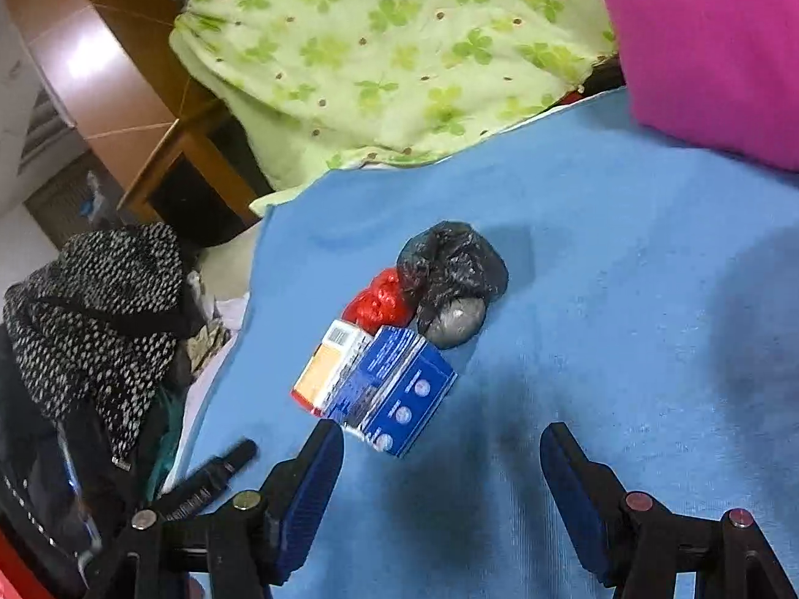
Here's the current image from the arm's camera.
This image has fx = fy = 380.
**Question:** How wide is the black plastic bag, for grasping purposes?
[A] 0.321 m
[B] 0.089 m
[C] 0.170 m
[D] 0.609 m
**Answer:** B

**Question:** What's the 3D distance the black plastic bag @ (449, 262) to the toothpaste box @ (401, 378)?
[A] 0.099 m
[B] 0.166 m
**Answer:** A

